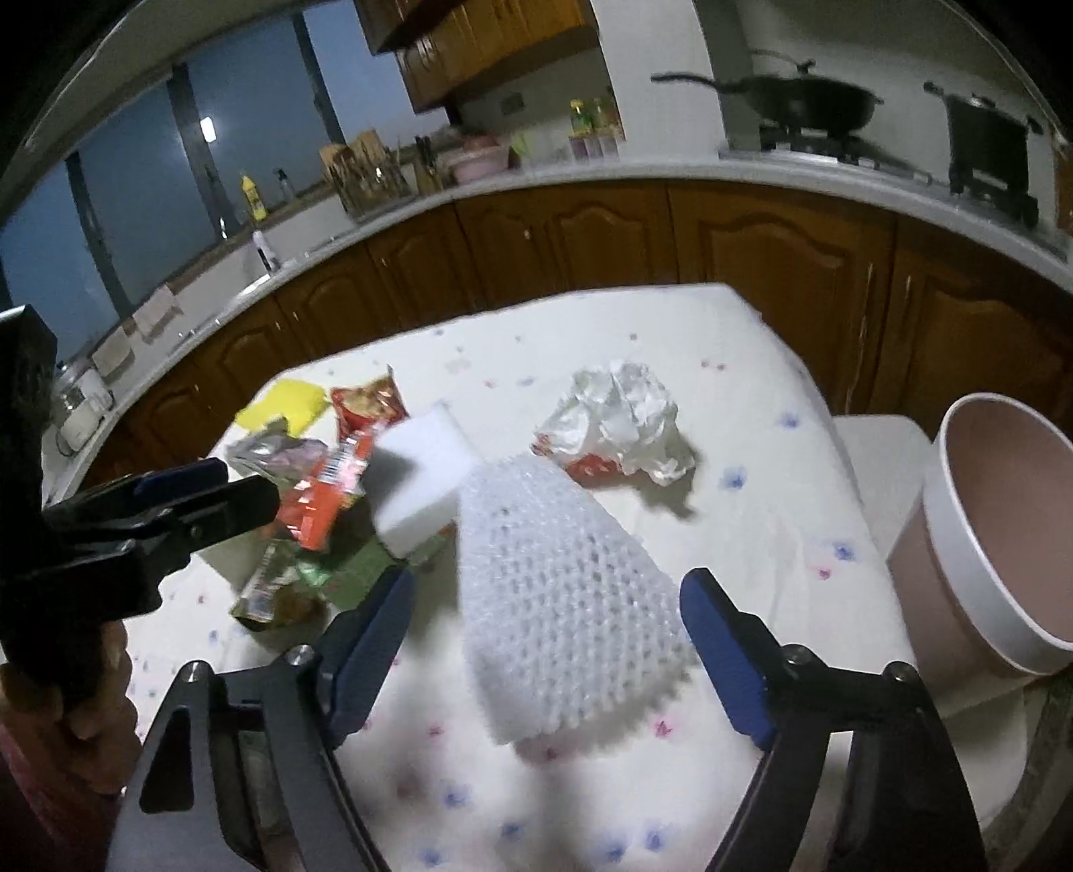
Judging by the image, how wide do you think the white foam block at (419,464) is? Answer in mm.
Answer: 57 mm.
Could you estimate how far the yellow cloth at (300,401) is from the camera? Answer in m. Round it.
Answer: 0.41 m.
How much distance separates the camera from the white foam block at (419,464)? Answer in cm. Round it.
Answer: 19 cm.
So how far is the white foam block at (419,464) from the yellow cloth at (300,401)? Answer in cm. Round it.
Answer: 31 cm.
